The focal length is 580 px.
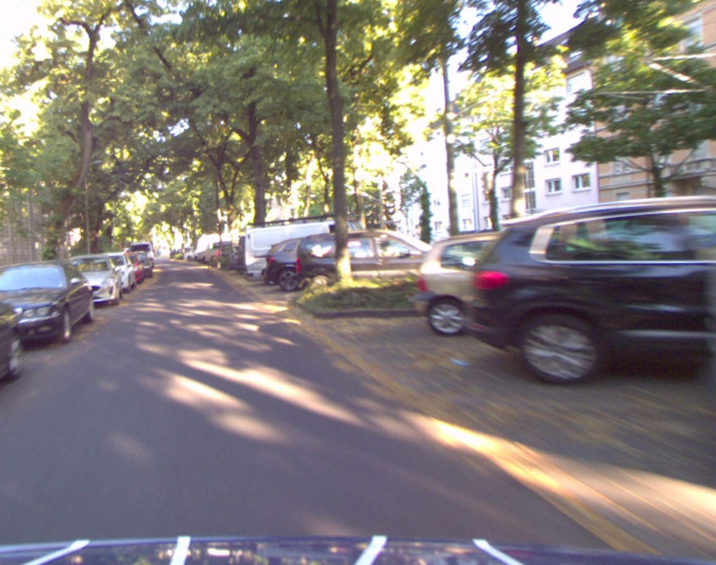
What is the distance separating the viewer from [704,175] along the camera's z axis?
44.1 meters

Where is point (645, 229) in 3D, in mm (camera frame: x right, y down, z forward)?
(2389, -494, 6149)

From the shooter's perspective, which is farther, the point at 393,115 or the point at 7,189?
the point at 393,115

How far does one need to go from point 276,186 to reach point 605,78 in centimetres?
2826

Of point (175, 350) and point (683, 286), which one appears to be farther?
point (175, 350)

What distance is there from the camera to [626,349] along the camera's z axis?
5965 mm

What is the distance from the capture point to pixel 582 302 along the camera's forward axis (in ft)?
19.8

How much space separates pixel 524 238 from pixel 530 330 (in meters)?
0.91

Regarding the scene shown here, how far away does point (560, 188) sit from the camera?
191 feet

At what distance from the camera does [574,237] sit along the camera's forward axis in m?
6.25

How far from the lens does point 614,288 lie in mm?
6034

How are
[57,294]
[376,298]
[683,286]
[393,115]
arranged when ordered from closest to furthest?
1. [683,286]
2. [57,294]
3. [376,298]
4. [393,115]

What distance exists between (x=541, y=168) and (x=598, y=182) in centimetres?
684

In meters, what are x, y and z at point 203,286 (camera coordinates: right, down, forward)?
(-6.13, 0.20, 22.03)

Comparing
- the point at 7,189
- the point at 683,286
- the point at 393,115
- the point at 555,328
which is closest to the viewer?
the point at 683,286

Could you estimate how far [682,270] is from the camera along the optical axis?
6.00 m

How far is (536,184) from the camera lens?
6029cm

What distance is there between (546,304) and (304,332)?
5342 mm

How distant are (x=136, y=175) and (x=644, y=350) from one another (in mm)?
37809

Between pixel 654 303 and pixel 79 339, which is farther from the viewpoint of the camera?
pixel 79 339

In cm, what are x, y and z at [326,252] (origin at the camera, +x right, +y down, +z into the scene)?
(-94, -74, 1488)

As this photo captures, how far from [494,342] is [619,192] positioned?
4895 centimetres

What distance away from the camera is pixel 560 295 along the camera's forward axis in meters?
6.20
